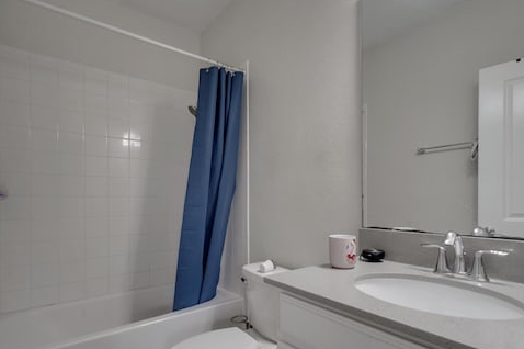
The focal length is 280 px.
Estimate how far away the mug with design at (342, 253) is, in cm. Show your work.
Opposite edges: (342, 234), (342, 269)
Actual size ≈ 12.6 cm
Apparent size = 269 - 234 = 35 px
Depth = focal length · actual size / apparent size = 280 · 12.6 / 35 = 100.8 cm
